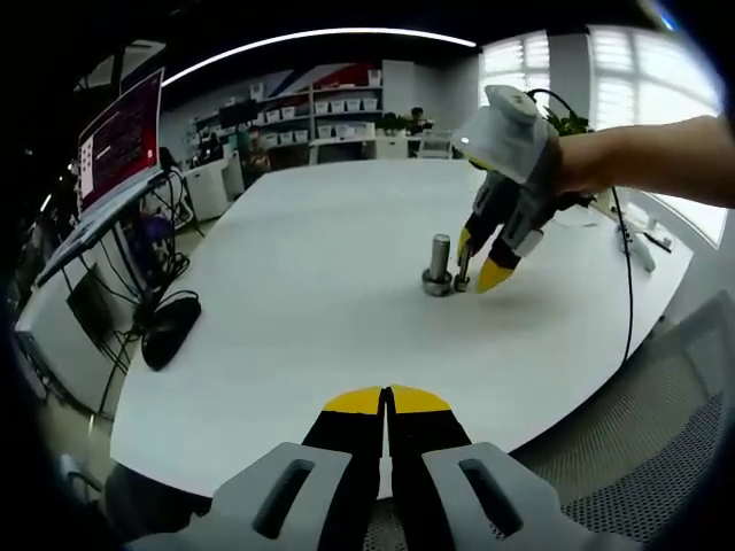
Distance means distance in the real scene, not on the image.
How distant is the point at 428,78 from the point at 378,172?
5.265 meters

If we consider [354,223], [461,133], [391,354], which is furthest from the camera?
[354,223]

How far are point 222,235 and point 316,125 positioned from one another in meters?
4.951

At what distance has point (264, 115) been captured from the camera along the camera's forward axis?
380.7 cm

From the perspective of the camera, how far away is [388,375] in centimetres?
19.6

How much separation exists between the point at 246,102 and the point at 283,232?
3.796 metres

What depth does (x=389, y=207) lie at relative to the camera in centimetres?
51.3

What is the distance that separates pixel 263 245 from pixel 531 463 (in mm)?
473

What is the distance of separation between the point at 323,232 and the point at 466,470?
41.4 cm

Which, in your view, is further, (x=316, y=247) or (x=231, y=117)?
(x=231, y=117)

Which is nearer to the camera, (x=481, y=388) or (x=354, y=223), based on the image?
(x=481, y=388)

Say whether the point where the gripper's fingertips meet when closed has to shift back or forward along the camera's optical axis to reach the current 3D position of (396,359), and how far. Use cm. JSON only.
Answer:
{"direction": "forward", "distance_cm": 8.6}

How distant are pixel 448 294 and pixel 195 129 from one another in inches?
231.69

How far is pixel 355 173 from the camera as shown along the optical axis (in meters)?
0.808

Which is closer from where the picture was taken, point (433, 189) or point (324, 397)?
point (324, 397)

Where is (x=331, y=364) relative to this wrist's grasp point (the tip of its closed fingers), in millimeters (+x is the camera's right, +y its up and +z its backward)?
(-40, -25, -83)

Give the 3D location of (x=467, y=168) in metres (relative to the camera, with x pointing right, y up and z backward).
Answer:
(0.390, 0.493, -0.942)

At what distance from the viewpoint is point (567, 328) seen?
0.721 ft

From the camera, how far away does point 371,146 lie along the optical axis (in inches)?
112.55

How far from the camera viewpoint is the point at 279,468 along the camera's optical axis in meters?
0.048

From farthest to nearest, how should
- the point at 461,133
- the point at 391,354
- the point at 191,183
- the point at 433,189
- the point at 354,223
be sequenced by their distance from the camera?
the point at 191,183 → the point at 433,189 → the point at 354,223 → the point at 391,354 → the point at 461,133

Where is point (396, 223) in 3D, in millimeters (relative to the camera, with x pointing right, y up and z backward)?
(33, 106, -445)

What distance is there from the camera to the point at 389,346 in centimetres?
22.2

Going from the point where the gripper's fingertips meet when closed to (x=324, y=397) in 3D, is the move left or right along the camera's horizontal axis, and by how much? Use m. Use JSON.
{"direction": "left", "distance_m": 0.042}

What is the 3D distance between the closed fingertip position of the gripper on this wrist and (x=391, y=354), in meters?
0.093

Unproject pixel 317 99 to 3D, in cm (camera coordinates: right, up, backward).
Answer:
(-127.3, 373.2, -388.7)

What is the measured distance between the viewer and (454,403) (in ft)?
0.562
